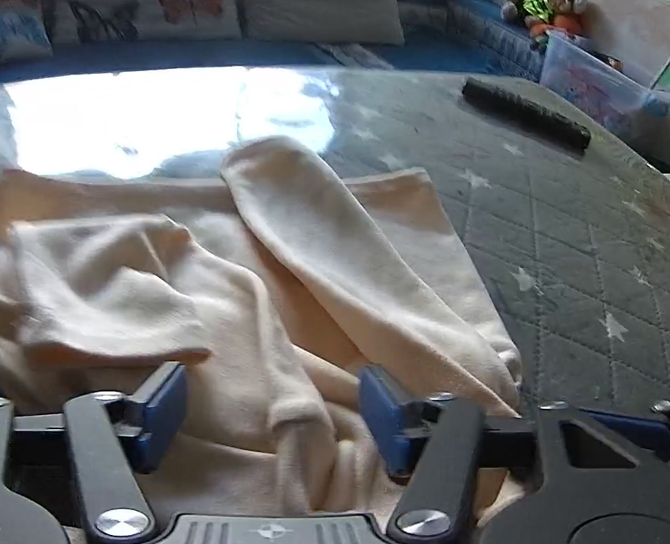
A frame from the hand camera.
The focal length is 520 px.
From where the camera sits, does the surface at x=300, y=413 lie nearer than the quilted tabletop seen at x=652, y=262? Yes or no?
yes
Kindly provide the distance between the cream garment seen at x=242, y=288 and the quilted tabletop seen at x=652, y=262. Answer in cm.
Best guess: 35.7 cm.
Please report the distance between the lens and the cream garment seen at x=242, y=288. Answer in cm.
Around 24.6 cm.
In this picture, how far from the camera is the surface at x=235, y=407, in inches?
Close to 7.7 in.
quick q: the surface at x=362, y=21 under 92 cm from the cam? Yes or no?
no
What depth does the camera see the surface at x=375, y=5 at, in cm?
Its depth is about 173.0 cm.
